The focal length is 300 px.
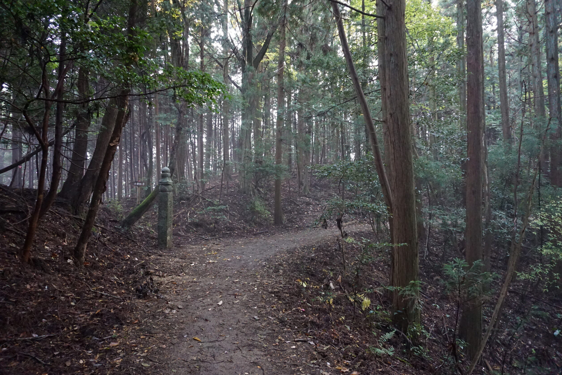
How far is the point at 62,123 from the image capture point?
4.75 meters

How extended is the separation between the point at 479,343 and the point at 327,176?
568 cm

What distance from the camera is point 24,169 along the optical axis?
5465 millimetres

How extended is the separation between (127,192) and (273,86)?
13887 mm

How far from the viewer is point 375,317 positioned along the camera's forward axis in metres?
5.94

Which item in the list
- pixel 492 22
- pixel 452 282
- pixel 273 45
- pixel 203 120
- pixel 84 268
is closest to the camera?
pixel 84 268

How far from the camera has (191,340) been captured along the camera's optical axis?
3.99 meters

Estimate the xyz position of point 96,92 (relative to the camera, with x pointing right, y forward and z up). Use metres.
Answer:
(-2.79, 4.56, 1.43)

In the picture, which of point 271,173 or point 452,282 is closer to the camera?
point 452,282

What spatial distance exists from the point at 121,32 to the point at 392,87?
4.58m

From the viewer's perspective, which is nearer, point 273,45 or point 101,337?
point 101,337

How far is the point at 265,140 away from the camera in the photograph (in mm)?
15309

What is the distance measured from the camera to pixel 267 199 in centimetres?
1640

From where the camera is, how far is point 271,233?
12.3 m

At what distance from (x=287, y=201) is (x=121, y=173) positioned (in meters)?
12.5

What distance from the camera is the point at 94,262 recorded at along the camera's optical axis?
231 inches

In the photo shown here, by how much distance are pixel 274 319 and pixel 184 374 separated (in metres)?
1.74

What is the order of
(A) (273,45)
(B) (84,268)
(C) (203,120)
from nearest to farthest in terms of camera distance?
(B) (84,268)
(A) (273,45)
(C) (203,120)

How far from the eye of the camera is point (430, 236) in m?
13.4

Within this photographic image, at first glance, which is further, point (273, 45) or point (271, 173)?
point (273, 45)

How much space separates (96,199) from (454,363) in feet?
21.8

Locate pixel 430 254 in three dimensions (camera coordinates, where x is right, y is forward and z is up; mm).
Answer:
(5780, 11662, -2599)

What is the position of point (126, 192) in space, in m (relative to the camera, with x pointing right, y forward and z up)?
(-11.73, 22.91, -0.40)
